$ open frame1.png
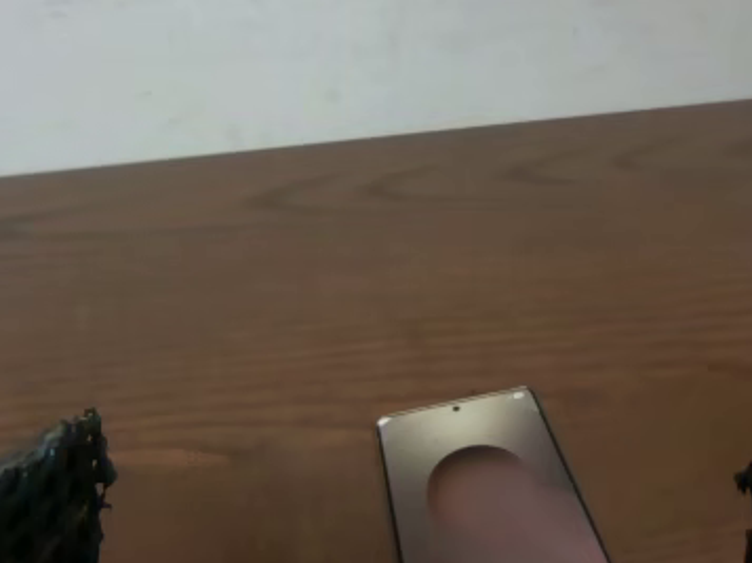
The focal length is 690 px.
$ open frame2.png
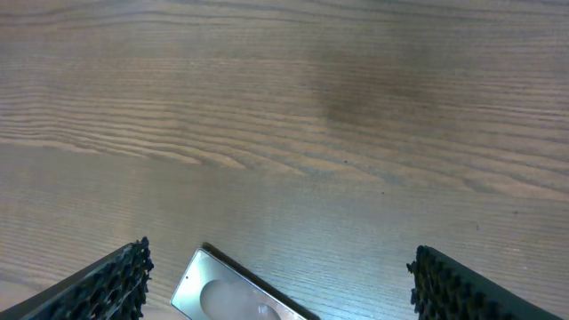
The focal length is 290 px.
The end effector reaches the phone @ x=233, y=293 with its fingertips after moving 2.4 inches to the left, 8.2 inches down and 6.1 inches forward.
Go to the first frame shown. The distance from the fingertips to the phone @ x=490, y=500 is 8.1 inches.
